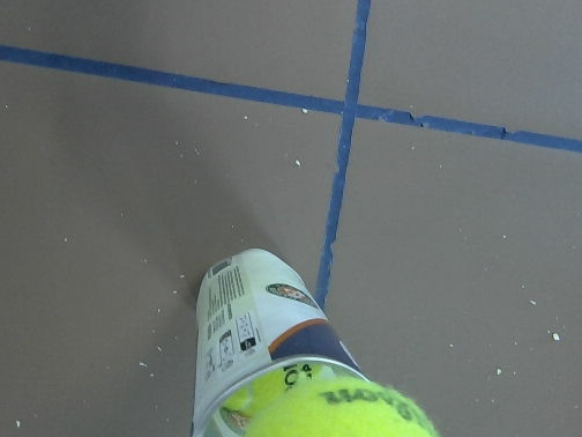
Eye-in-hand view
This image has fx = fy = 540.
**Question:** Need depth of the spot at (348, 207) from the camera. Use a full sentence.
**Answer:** In this image, the depth of the spot at (348, 207) is roughly 40.4 centimeters.

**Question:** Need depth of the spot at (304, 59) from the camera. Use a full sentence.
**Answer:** In this image, the depth of the spot at (304, 59) is roughly 38.1 centimeters.

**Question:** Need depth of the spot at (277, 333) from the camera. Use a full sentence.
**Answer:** In this image, the depth of the spot at (277, 333) is roughly 22.4 centimeters.

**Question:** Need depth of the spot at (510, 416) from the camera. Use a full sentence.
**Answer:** In this image, the depth of the spot at (510, 416) is roughly 45.5 centimeters.

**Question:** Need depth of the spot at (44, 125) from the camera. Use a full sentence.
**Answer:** In this image, the depth of the spot at (44, 125) is roughly 36.2 centimeters.

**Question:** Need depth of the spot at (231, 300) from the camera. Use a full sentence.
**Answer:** In this image, the depth of the spot at (231, 300) is roughly 28.4 centimeters.

